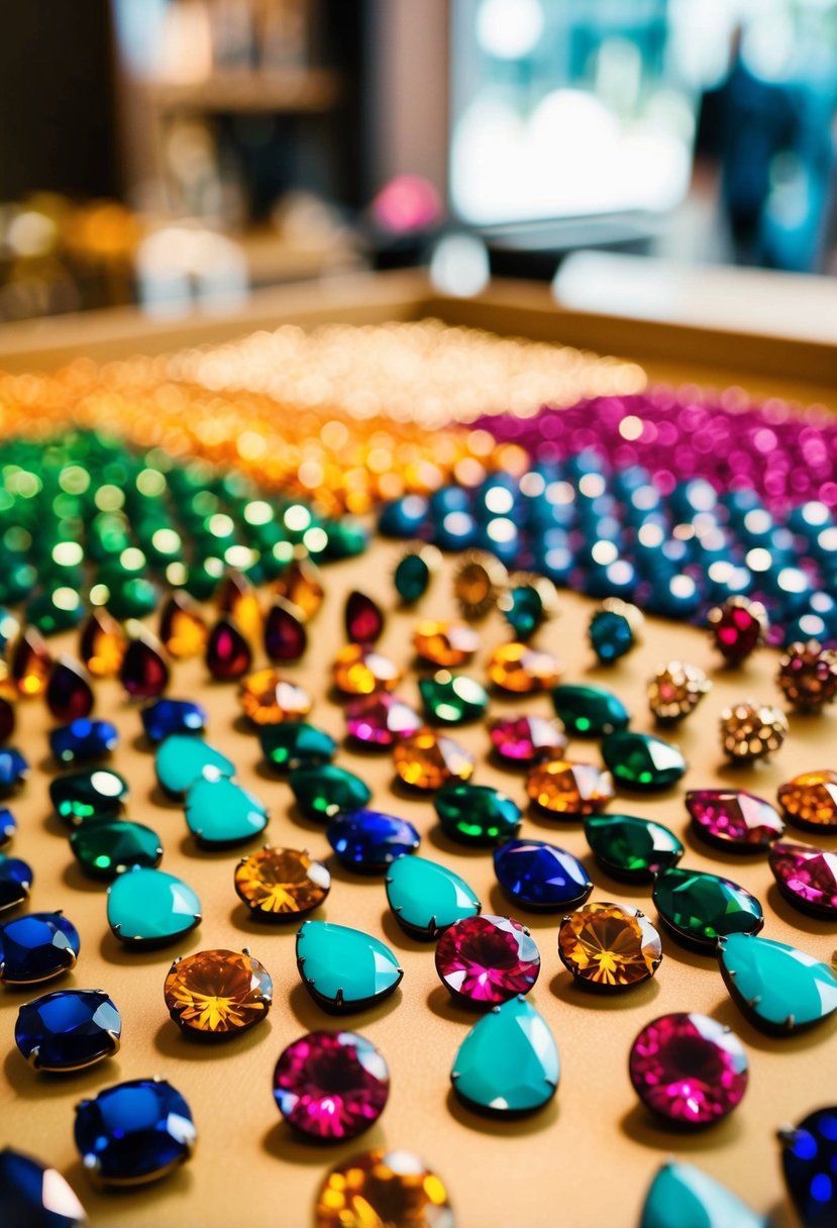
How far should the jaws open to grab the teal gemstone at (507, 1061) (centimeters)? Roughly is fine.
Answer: approx. 1 centimeter
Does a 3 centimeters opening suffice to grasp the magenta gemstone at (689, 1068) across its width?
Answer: yes
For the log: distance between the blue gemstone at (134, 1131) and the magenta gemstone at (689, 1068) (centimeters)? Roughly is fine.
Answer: approx. 6 centimeters
